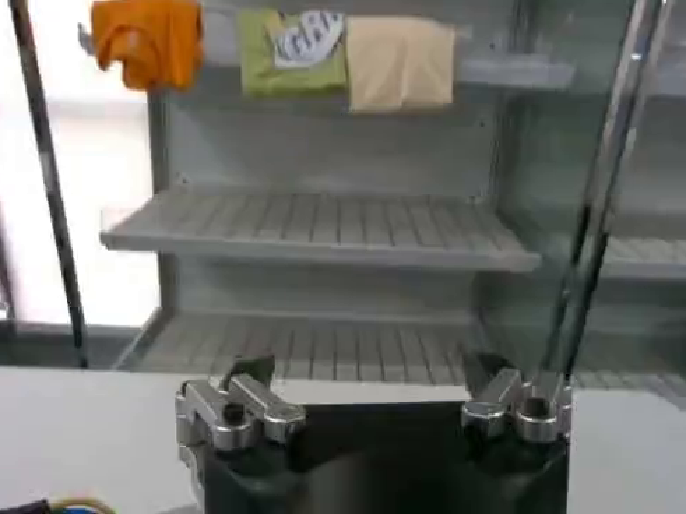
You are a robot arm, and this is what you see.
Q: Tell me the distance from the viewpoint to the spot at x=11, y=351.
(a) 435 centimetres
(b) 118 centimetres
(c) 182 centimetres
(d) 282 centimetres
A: (c) 182 centimetres
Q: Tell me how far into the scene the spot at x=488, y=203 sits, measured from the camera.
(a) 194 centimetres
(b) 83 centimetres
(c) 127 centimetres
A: (c) 127 centimetres
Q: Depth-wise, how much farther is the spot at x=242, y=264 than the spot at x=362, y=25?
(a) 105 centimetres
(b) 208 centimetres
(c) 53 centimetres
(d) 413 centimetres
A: (c) 53 centimetres
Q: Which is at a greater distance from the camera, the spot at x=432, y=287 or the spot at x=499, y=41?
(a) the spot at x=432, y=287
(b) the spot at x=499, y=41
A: (a) the spot at x=432, y=287
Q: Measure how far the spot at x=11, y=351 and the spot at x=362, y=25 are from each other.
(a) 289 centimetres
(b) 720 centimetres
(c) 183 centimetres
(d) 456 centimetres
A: (c) 183 centimetres
